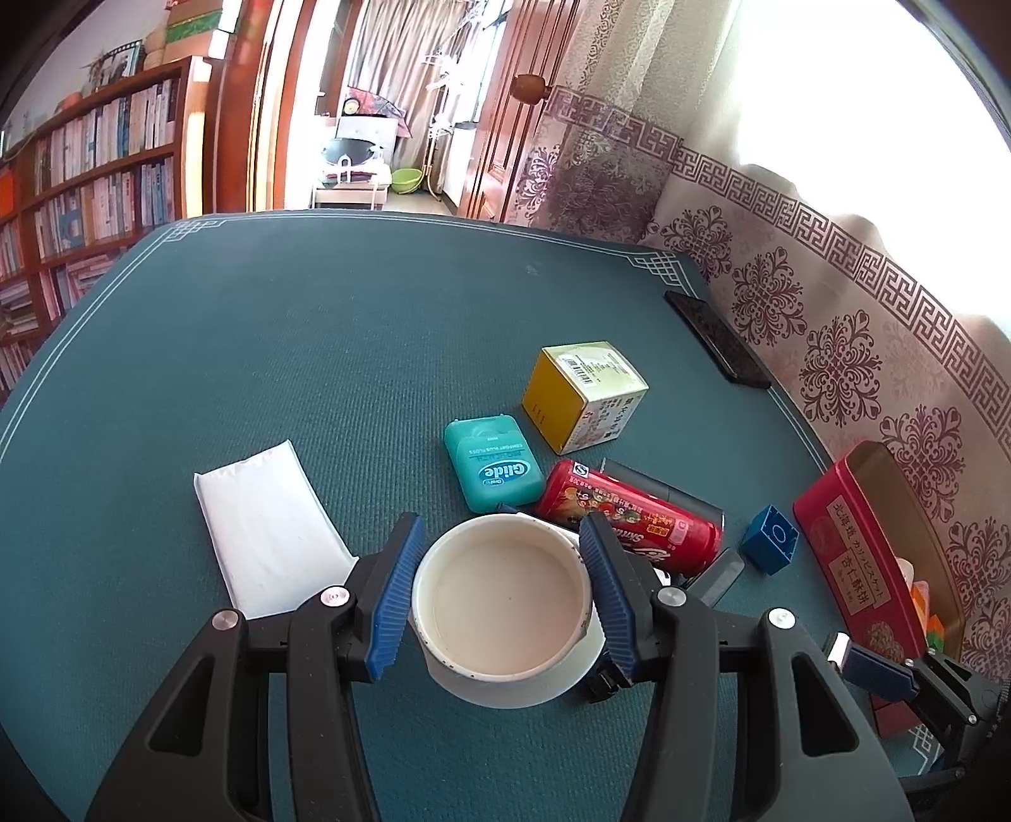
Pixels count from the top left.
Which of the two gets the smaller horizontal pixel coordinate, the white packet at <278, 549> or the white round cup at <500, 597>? The white packet
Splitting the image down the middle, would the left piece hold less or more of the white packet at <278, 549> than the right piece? More
